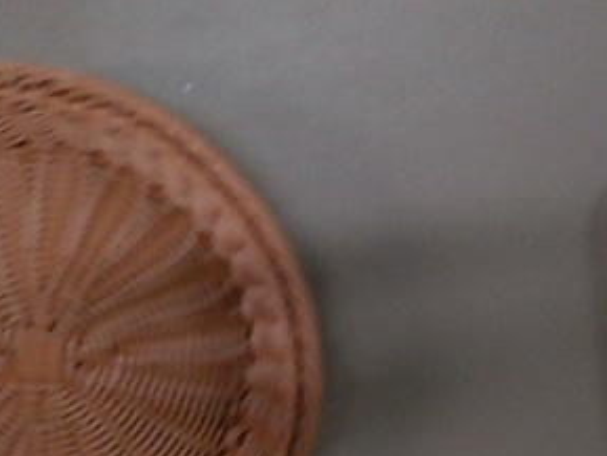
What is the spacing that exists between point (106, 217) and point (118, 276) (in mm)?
31

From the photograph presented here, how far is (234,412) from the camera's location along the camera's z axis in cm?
43.2

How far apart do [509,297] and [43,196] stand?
0.820ft

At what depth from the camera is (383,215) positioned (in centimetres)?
43.3

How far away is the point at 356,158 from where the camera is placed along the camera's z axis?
0.430 meters

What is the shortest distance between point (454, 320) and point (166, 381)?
0.522ft

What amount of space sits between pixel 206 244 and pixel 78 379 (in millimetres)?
103

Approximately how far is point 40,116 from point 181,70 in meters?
0.075

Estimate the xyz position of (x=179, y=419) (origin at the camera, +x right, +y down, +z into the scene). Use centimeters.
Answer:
(-6.8, 10.4, 43.5)

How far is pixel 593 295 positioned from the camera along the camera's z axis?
0.438 m

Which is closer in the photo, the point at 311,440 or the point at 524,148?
the point at 311,440

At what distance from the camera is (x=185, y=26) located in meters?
0.422

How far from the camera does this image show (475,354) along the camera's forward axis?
0.442 meters

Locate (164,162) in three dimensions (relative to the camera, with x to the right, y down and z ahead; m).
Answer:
(-0.066, -0.030, 0.396)

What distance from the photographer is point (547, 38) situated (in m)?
0.423

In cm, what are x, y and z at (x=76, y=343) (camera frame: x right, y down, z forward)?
(-12.1, 6.2, 43.0)

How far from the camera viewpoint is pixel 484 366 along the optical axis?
1.454 ft

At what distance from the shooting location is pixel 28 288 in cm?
42.7

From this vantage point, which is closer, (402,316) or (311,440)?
(311,440)

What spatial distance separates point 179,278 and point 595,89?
0.232m
